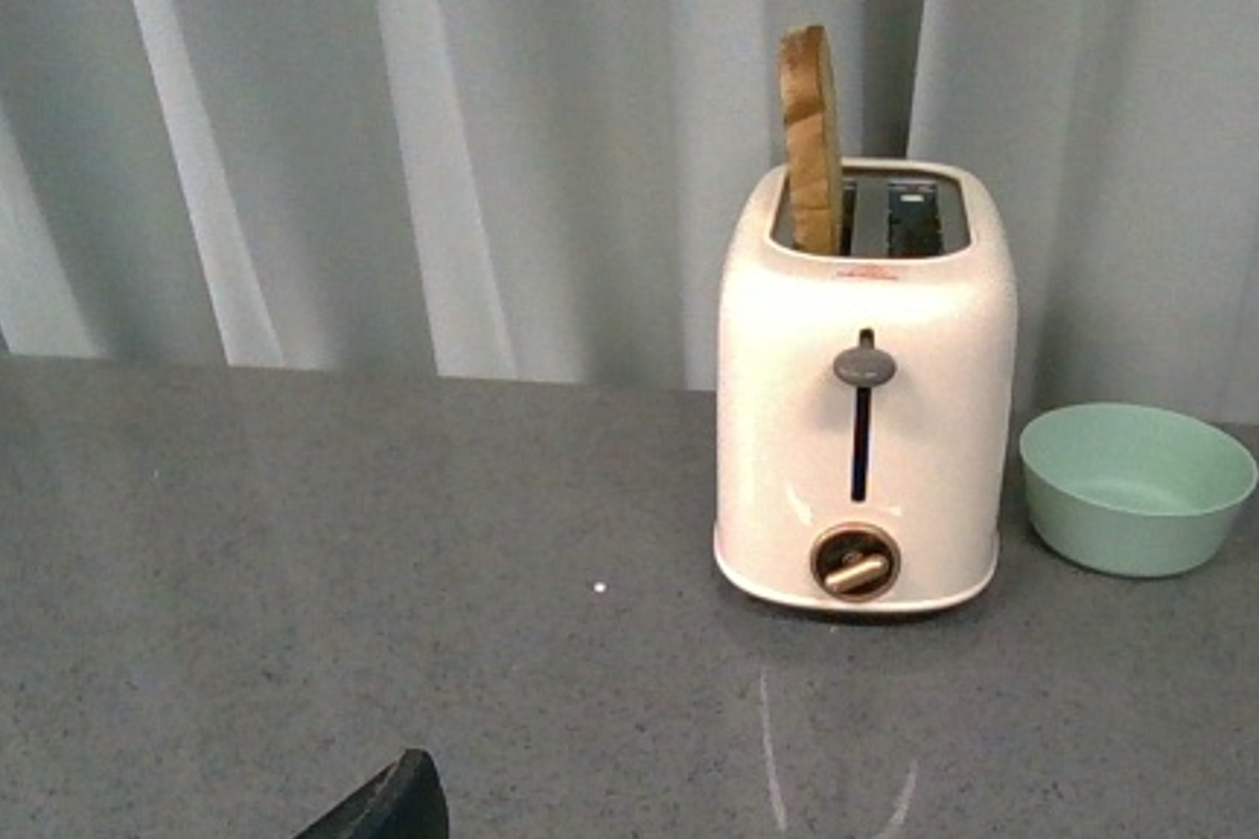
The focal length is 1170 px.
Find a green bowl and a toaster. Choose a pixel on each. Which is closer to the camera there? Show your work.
Green bowl: pixel (1108, 473), depth ~ 65.7 cm
Toaster: pixel (864, 356), depth ~ 44.9 cm
Comparison: 44.9 < 65.7
Answer: toaster
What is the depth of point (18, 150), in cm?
71.5
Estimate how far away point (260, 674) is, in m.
0.512
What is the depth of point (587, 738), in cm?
47.7
